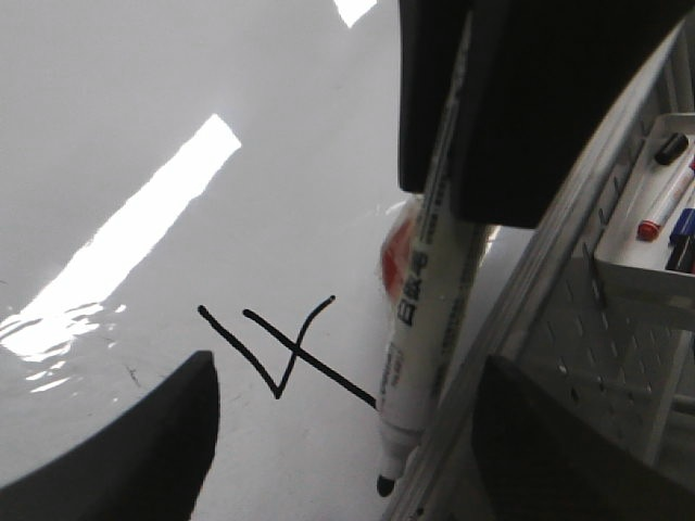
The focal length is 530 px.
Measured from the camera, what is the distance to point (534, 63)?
9.5 centimetres

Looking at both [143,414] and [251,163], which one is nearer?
[143,414]

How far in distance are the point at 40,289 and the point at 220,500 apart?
0.109 meters

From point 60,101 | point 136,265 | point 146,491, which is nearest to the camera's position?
point 146,491

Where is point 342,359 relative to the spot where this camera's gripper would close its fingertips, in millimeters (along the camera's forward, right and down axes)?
(108, -2, 18)

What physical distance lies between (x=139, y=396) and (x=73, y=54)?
0.565 feet

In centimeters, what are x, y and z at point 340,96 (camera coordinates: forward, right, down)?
(28.7, -0.4, -7.7)

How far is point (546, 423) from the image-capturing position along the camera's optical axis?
3.38 inches

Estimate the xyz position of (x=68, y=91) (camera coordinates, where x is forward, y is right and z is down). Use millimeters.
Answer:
(257, -133, -70)

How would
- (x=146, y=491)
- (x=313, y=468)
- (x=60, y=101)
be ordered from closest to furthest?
(x=146, y=491) < (x=313, y=468) < (x=60, y=101)

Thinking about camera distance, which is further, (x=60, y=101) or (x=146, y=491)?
(x=60, y=101)

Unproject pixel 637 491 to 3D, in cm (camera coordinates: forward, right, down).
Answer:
(6.9, 3.7, 3.2)

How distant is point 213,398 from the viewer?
11.0cm

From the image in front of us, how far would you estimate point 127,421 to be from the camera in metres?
0.083

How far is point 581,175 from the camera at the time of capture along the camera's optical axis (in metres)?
0.293

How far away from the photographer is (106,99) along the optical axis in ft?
0.850

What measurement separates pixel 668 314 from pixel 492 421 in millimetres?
407

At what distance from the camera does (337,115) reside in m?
0.281

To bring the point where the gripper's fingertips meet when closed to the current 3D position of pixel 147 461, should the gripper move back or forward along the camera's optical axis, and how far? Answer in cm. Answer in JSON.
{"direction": "back", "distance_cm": 3.9}

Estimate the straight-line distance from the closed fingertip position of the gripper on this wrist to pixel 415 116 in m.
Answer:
0.063

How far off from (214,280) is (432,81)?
0.478 feet

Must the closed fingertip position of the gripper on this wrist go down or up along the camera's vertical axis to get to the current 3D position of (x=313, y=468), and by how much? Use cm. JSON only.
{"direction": "down", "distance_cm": 5.4}

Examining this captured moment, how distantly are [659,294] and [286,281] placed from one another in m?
0.332

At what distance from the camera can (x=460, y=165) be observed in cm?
10.6

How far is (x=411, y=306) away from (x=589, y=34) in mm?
66

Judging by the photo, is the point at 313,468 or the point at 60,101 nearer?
the point at 313,468

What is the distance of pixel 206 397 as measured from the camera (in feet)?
0.341
